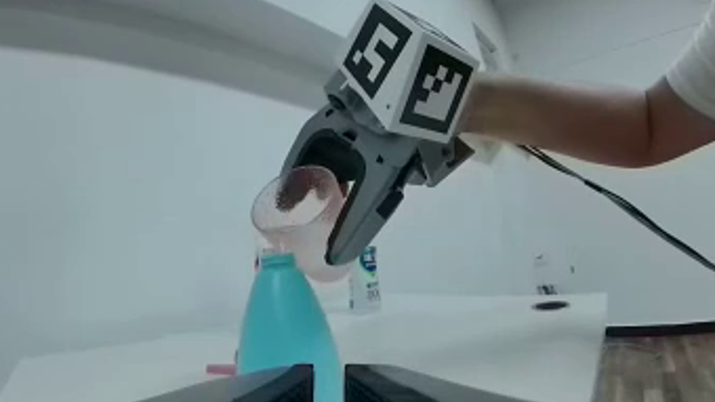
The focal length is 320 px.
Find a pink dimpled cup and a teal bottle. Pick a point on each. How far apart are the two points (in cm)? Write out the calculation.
Pink dimpled cup: at (295, 211), depth ≈ 26.0 cm
Teal bottle: at (284, 331), depth ≈ 19.9 cm
Difference in the image plane ≈ 7.9 cm
Depth difference = 26.0 - 19.9 = 6.1 cm
Total distance = √(difference in the image plane² + depth difference²) = √(7.9² + 6.1²) = 10.0 cm
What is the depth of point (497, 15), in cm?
238.4
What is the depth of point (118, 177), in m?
0.570
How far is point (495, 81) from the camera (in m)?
0.254
